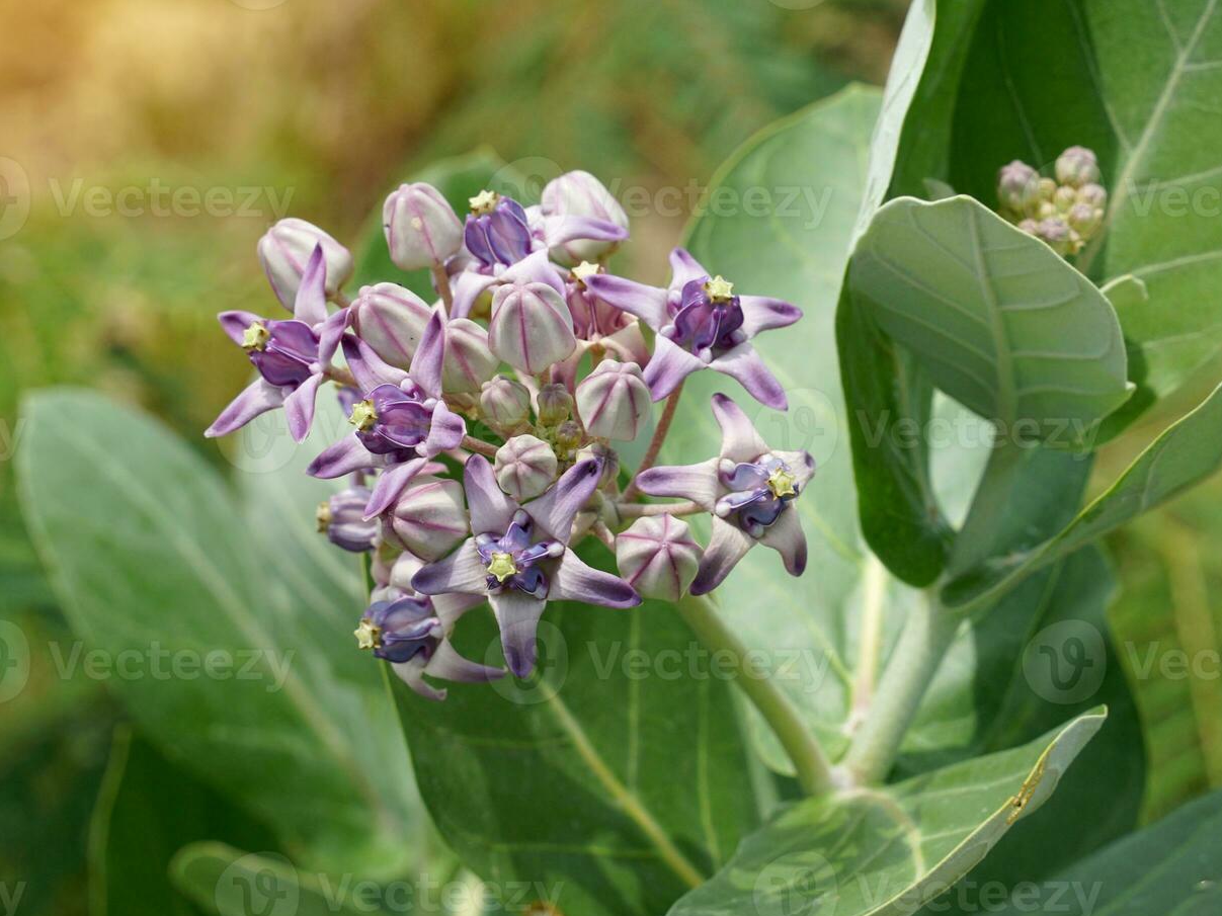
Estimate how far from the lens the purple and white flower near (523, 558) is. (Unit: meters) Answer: ~0.373 m
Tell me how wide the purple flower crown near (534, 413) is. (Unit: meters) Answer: ~0.114 m
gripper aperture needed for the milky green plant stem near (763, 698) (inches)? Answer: ~0.2 in
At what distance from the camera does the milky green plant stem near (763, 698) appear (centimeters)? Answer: ~41.9 cm
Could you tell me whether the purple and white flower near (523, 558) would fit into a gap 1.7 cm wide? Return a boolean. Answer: false
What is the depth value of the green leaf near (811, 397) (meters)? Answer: ~0.510 m
